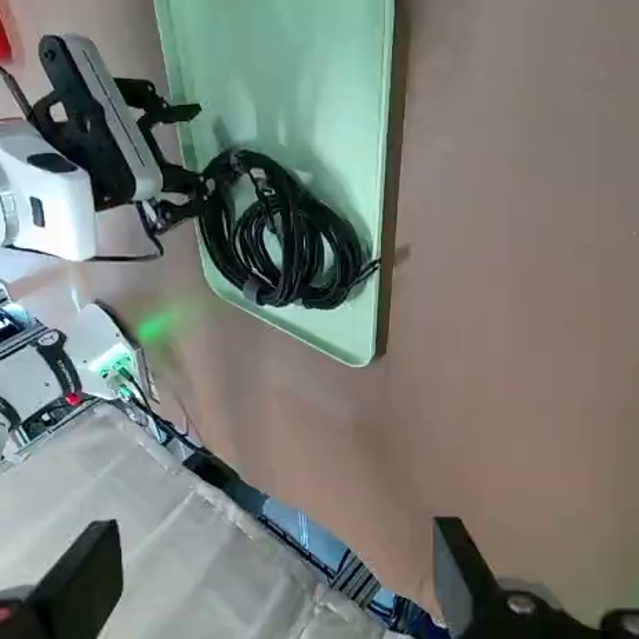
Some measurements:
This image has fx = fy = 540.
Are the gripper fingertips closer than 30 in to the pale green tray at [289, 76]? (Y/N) Y
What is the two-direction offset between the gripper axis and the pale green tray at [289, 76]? 0.4 in to the left and 9.3 in up
